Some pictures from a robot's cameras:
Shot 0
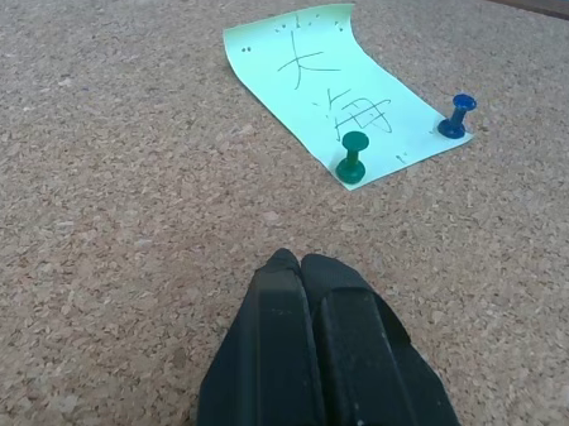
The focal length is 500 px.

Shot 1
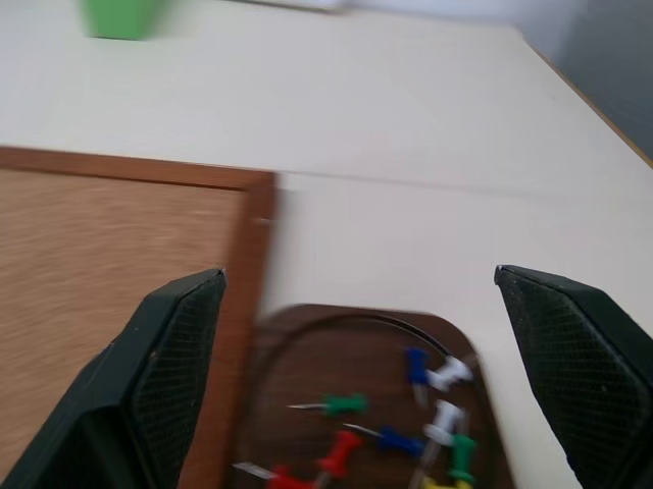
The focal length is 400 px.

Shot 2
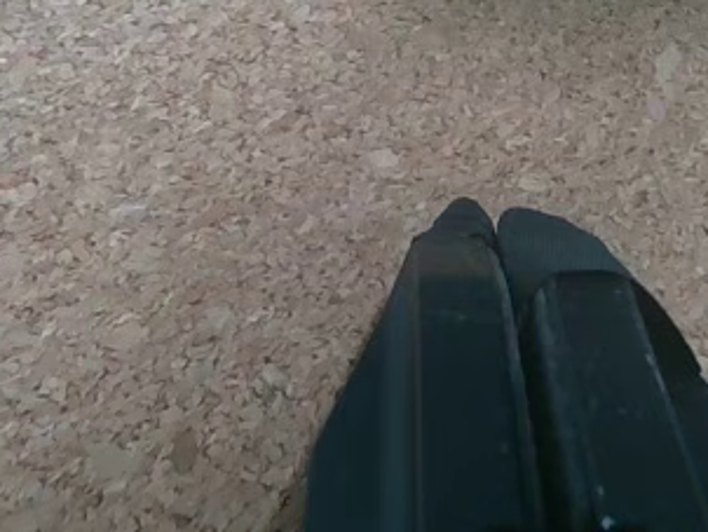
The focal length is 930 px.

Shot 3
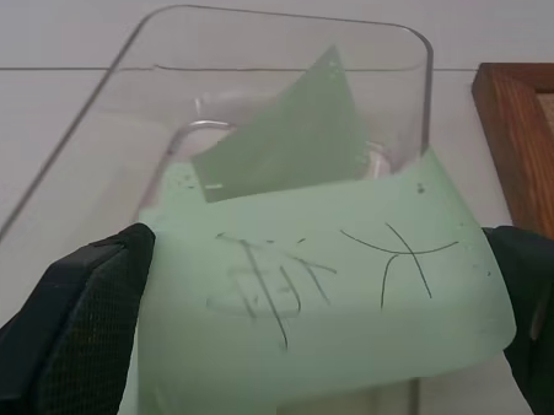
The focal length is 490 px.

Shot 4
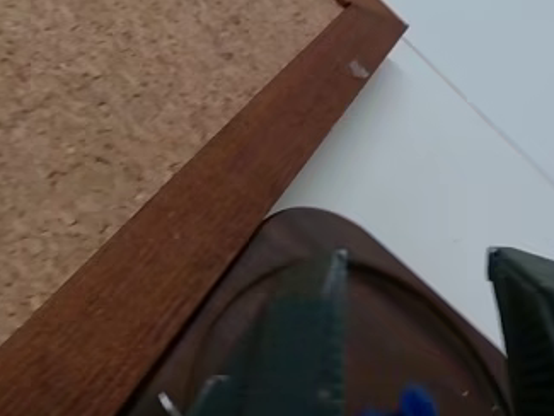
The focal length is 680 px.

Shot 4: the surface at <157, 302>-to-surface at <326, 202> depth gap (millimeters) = 49
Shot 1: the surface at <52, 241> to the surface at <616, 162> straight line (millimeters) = 371
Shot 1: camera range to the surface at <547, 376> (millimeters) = 80
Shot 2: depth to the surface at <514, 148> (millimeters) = 117
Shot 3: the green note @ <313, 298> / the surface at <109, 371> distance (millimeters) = 39
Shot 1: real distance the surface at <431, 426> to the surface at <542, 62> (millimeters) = 452
